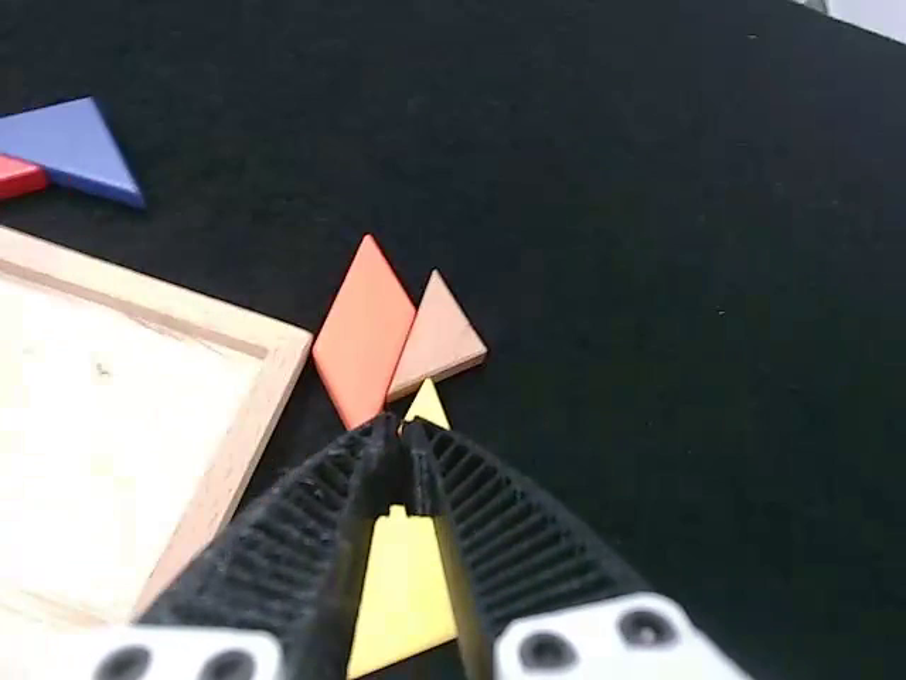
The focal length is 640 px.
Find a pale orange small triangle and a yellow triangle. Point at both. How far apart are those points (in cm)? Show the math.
Pale orange small triangle: pixel (445, 346), depth ≈ 19.0 cm
Yellow triangle: pixel (404, 609), depth ≈ 15.6 cm
Gap in the image plane ≈ 6.4 cm
Depth gap = 19.0 − 15.6 = 3.4 cm
Straight-line distance = √(gap in the image plane² + depth gap²) = √(6.4² + 3.4²) = 7.2 cm
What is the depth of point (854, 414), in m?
0.21
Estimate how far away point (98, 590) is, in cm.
14.9
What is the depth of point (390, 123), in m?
0.24
